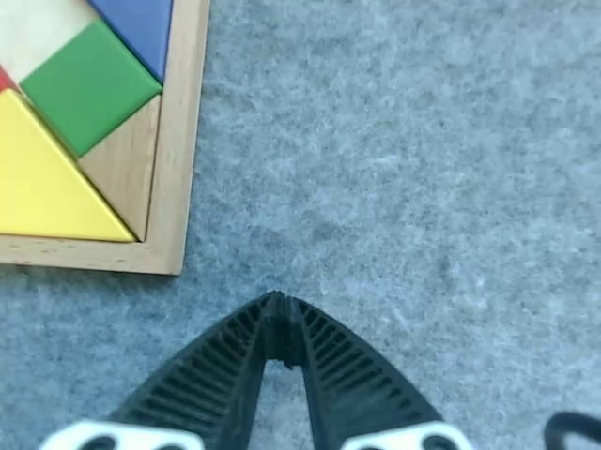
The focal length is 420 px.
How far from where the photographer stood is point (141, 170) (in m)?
0.135

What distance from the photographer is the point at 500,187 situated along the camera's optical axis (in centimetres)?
13.7

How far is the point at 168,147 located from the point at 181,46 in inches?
1.36

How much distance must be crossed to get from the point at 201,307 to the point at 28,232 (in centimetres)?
5.8

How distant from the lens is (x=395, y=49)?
14.5 centimetres

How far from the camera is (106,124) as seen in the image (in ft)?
0.447

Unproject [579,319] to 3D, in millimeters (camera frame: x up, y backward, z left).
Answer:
(-29, -131, -83)

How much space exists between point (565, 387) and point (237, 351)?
0.331ft

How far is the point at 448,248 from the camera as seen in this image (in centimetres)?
13.6

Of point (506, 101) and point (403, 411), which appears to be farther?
point (506, 101)

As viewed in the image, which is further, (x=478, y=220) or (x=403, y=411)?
(x=478, y=220)

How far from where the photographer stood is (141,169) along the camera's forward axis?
0.135 meters

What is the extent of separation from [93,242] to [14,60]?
75mm

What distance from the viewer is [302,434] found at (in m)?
0.130

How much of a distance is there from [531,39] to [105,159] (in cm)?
14.6

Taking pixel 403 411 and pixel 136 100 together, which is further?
pixel 136 100

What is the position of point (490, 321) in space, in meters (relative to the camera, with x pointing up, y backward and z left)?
(-0.030, -0.132, -0.056)

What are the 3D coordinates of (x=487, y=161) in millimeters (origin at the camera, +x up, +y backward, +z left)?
(21, -139, -58)

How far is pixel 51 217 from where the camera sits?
133 millimetres

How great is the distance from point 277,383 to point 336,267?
41mm

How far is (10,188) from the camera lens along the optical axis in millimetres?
135
